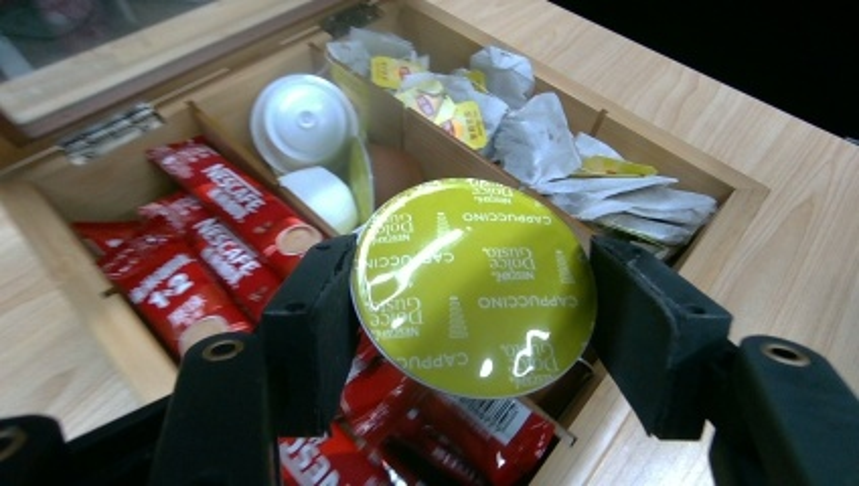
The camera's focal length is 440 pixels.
- More than 8 centimetres wide: is that true of the yellow-green lid located at (475,294)? Yes or no?
- no
- What's the distance to the yellow-green lid located at (475,294) from the camera position? Give it in cm. Round it. Say it as you would aloud.
- eight centimetres
